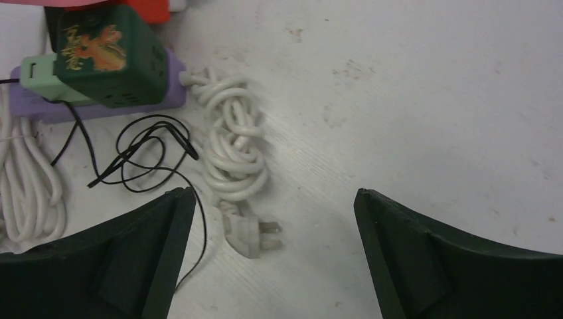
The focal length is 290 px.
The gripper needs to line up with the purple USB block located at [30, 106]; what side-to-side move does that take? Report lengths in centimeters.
22.6 cm to the left

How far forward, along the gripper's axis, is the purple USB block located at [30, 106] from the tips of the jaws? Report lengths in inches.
4.9 in

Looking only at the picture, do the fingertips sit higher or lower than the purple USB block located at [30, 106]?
lower

